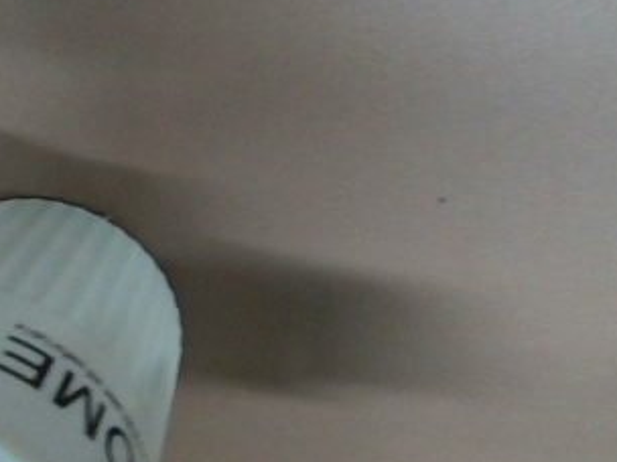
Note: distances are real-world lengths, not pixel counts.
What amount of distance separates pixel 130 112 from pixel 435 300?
9.3cm

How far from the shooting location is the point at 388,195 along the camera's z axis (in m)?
0.200

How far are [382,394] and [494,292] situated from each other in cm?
4.2

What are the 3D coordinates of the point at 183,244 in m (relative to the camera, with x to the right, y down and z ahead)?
(-0.033, 0.004, 0.206)

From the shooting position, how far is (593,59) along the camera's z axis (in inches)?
7.39

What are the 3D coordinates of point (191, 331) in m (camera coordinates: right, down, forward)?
(-0.032, 0.028, 0.215)

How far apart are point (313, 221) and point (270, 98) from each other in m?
0.034

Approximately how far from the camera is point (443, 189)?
199 mm

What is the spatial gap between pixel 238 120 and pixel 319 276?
4.7 cm

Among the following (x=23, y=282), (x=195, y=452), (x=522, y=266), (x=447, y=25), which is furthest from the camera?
(x=195, y=452)

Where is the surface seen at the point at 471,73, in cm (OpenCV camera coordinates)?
(3.8, -3.7, 18.9)

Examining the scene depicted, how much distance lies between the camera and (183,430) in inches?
8.95

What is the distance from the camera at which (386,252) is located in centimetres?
20.6

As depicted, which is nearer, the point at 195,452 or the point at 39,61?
the point at 39,61

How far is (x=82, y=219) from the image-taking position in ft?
0.649

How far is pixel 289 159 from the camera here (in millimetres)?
196

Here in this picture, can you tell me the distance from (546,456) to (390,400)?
0.158 feet

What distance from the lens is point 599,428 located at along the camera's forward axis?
8.91 inches

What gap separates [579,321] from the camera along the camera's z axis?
0.700 ft

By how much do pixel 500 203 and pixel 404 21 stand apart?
0.169 ft

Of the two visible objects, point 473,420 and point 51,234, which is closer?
point 51,234

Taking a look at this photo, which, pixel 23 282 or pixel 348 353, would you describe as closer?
pixel 23 282

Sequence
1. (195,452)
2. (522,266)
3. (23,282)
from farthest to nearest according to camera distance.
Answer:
(195,452) → (522,266) → (23,282)
